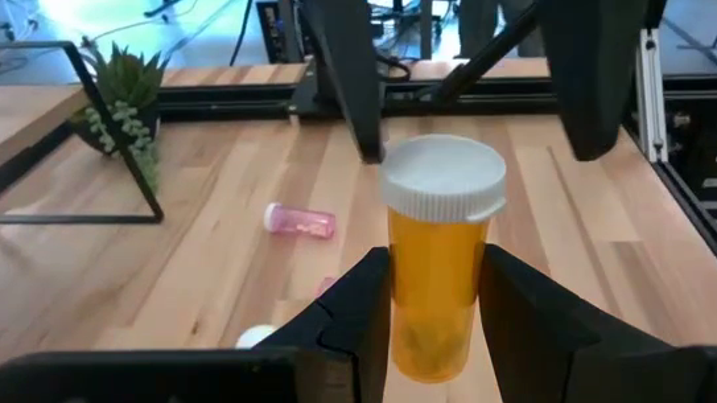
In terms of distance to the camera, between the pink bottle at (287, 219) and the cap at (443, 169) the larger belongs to the pink bottle.
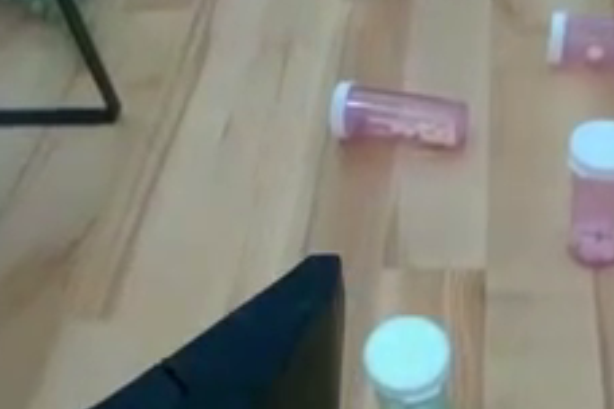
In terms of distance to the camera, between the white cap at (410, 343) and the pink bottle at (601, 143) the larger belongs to the pink bottle.
